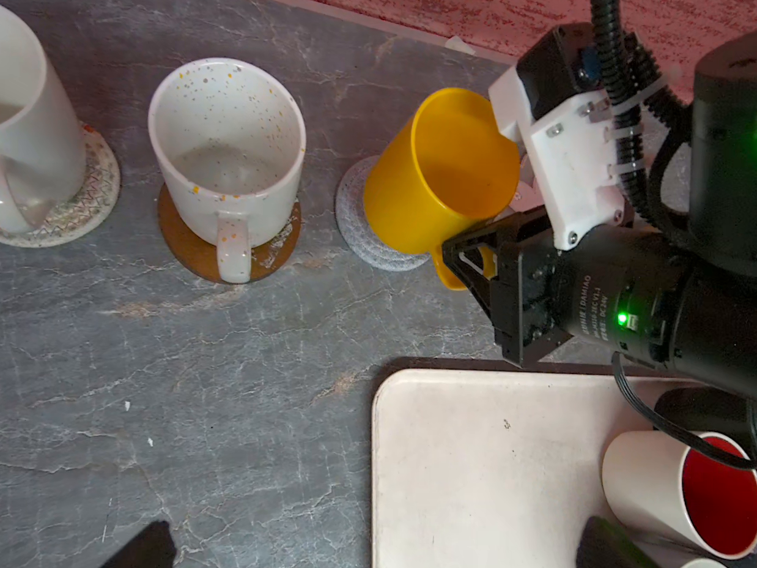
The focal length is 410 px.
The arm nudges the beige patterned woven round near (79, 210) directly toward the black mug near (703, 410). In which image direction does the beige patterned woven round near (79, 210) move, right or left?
right
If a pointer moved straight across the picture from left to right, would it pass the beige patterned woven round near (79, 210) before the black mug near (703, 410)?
yes
